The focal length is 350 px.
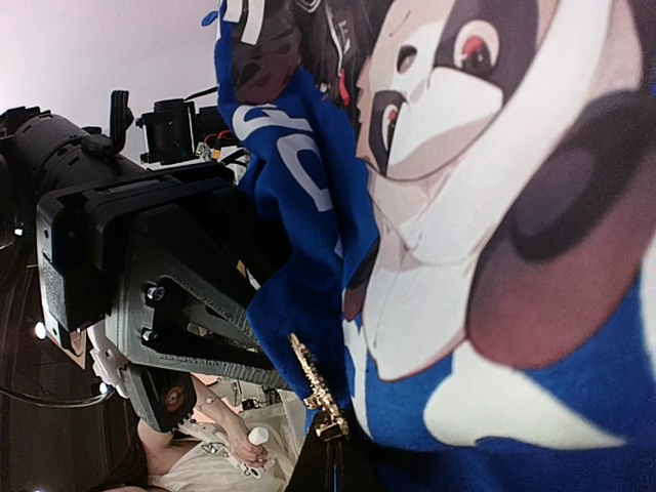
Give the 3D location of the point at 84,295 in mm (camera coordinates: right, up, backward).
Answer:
(-89, -18, -104)

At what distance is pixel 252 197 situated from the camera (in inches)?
5.41

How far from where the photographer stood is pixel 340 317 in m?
0.106

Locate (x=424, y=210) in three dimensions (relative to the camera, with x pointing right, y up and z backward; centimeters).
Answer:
(1.8, 0.7, -6.6)

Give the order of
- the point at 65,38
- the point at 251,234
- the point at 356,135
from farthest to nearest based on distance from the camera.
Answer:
the point at 65,38 → the point at 251,234 → the point at 356,135

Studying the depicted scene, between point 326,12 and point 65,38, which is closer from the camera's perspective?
point 326,12

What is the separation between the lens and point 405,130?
0.234 feet

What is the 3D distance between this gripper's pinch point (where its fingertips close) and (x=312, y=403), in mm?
9

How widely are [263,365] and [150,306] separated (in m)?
0.045

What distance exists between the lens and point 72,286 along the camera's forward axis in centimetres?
9.7

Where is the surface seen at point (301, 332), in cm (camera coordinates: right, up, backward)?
(-0.8, -2.6, -10.3)

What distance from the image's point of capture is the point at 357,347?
0.086 m

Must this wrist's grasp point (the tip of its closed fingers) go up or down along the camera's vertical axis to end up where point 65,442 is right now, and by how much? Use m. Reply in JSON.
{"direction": "down", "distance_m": 2.038}

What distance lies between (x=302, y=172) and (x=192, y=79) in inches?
23.84

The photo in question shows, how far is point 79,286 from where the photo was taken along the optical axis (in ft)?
0.329

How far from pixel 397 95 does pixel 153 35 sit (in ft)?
2.027

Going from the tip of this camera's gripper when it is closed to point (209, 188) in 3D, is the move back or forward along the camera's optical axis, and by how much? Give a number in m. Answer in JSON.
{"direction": "forward", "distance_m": 0.037}

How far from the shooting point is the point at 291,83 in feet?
0.439

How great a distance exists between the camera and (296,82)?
13.3cm

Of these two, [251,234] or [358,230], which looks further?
[251,234]

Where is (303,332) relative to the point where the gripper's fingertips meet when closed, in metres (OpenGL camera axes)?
(-0.009, 0.027, -0.010)

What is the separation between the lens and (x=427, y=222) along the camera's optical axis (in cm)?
6.5

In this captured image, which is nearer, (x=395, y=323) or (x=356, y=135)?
(x=395, y=323)

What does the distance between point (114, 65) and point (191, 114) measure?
0.843 ft

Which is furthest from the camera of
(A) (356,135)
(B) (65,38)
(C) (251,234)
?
(B) (65,38)

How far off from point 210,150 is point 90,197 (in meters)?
0.383
